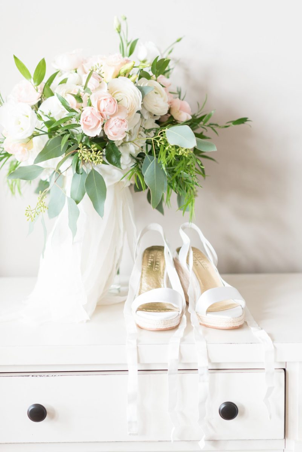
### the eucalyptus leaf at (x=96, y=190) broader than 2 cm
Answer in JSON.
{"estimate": true}

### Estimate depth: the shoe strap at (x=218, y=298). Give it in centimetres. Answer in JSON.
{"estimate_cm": 98.6}

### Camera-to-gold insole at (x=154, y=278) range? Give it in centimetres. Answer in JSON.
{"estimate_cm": 111.4}

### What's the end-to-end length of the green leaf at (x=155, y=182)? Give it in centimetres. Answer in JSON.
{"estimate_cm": 8.6}

